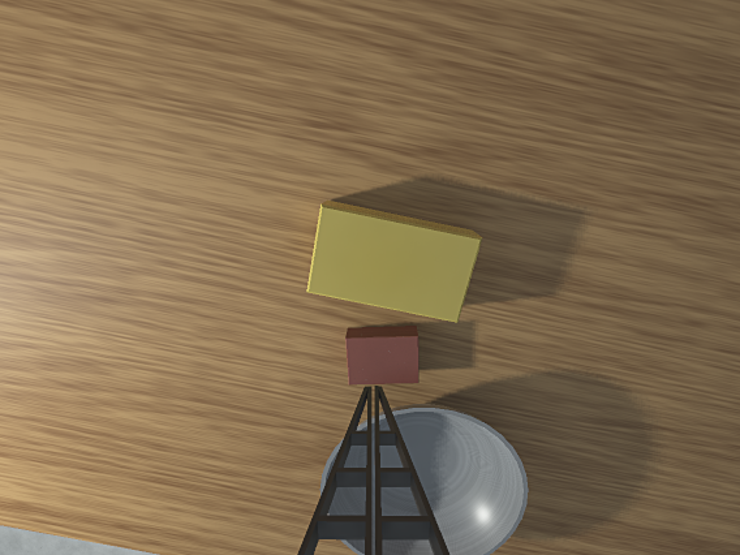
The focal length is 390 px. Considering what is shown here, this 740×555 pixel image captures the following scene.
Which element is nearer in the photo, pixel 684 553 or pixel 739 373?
pixel 739 373

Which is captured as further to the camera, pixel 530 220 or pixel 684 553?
pixel 684 553

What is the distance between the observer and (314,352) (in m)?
0.283

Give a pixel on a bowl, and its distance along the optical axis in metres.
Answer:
(454, 483), 0.305 metres

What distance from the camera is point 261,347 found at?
284 millimetres

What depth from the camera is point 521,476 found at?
25.7cm

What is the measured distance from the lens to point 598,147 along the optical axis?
239 millimetres

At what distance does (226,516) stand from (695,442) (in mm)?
378

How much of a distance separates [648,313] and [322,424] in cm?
24.6

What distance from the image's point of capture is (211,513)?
0.328 m

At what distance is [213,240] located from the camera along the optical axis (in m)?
0.263

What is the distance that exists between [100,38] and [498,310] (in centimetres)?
29.9

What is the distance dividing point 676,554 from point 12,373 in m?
0.554

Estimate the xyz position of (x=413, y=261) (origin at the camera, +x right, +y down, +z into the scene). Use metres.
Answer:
(0.026, -0.009, 0.231)

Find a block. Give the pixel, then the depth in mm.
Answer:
(392, 261), 232 mm

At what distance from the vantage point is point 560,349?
0.904 ft

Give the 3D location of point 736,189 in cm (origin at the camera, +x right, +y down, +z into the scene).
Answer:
(22.7, -5.4, 24.2)

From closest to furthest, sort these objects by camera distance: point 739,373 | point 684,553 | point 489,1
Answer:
point 489,1 → point 739,373 → point 684,553

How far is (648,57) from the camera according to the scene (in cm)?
22.5
